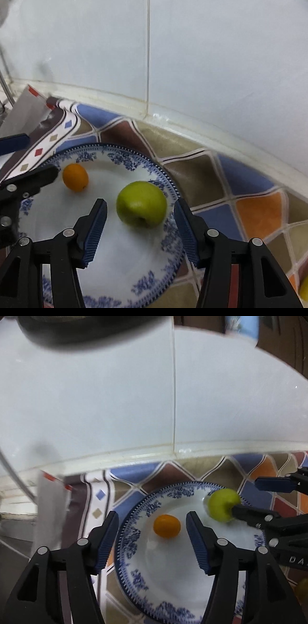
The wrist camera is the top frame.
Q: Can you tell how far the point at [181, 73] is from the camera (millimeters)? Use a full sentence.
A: Measured from the camera, the point at [181, 73] is 151mm away.
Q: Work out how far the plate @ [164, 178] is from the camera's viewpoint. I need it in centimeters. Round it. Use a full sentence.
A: The plate @ [164, 178] appears at a camera distance of 19cm.
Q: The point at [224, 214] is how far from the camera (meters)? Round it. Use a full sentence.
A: The depth of the point at [224, 214] is 0.18m.
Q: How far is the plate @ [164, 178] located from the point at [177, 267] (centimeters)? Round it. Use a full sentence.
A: The real-world distance between the plate @ [164, 178] and the point at [177, 267] is approximately 10cm.
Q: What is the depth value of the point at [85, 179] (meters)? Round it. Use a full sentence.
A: The point at [85, 179] sits 0.17m from the camera.
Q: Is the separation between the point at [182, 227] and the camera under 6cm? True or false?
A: false
